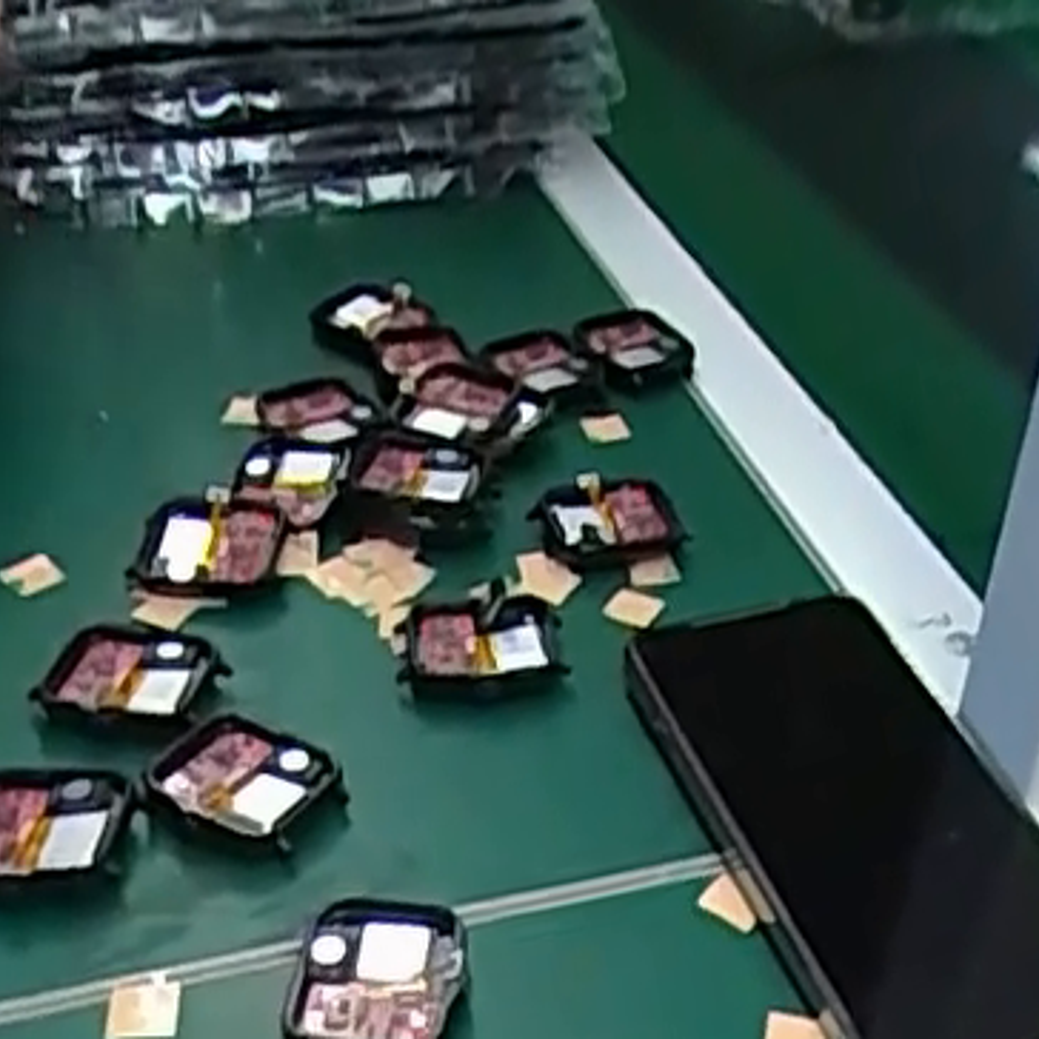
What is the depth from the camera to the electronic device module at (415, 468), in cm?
53.6
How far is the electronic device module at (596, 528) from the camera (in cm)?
53.6
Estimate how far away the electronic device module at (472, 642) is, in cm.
48.2
